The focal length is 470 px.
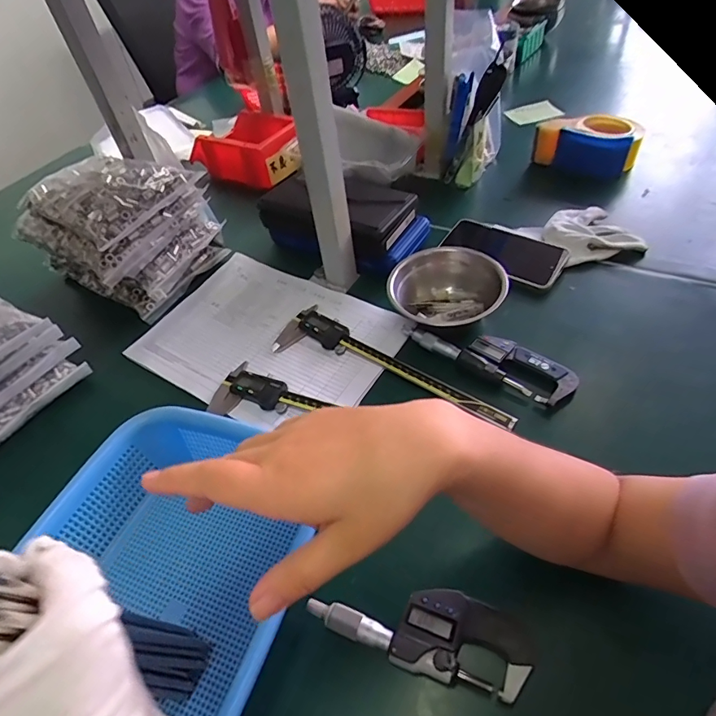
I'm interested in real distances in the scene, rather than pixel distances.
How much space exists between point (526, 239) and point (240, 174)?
47.4cm

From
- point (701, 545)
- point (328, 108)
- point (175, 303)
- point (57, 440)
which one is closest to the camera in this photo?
point (701, 545)

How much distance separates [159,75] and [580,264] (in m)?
1.36

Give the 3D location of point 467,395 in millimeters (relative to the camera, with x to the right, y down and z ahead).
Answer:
(109, 38, 463)

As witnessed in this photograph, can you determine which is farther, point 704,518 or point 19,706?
point 704,518

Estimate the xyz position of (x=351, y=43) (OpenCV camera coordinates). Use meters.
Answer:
(-0.011, -0.559, 0.829)

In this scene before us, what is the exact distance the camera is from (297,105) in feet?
1.43

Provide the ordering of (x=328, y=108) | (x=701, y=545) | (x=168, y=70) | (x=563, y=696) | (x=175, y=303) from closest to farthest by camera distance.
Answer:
(x=701, y=545), (x=563, y=696), (x=328, y=108), (x=175, y=303), (x=168, y=70)

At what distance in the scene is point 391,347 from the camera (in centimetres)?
52.2

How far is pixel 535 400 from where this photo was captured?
1.470ft

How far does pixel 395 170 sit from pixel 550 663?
58.6cm

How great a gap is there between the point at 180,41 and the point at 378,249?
110.0 centimetres

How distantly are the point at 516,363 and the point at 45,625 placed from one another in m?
0.42

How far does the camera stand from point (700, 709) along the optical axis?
0.35 metres

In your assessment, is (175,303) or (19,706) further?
(175,303)

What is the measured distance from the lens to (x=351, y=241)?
559mm

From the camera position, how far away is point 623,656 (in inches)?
14.70

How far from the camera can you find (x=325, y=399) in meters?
0.49

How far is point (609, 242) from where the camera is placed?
560 mm

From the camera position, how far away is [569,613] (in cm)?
38.8

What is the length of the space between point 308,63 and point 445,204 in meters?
0.35

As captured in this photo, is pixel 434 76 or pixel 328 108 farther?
pixel 434 76

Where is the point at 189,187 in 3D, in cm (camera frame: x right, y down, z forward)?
(-21.5, -21.8, 59.6)
